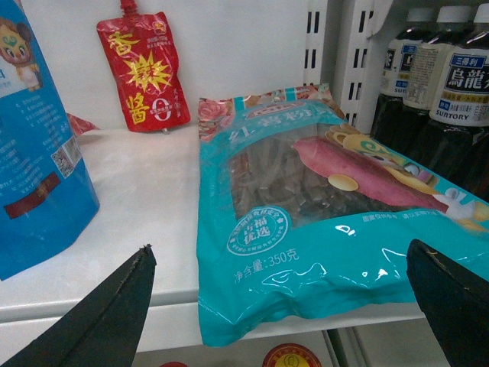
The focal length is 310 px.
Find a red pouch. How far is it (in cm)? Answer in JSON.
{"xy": [146, 73], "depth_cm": 41.2}
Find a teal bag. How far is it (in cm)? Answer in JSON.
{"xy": [306, 222], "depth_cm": 19.1}
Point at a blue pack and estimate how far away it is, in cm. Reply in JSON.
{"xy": [38, 153], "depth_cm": 20.6}
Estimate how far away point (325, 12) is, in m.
0.437
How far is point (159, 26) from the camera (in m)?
0.393
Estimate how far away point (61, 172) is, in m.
0.226
